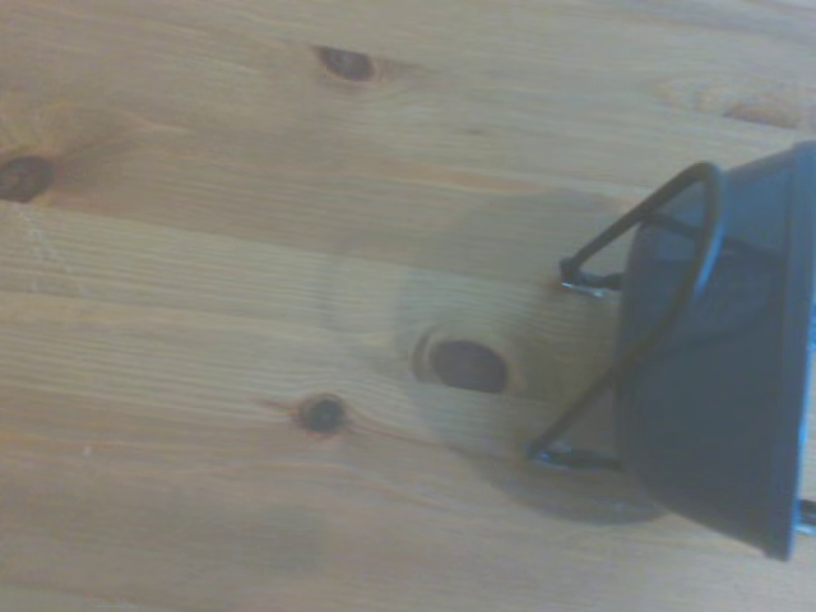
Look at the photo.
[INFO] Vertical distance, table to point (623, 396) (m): 0.082
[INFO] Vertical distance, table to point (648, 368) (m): 0.092
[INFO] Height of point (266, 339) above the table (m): 0.000
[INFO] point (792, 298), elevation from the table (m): 0.123
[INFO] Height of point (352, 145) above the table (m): 0.000
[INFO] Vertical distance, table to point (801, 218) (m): 0.124
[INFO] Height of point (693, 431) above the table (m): 0.093
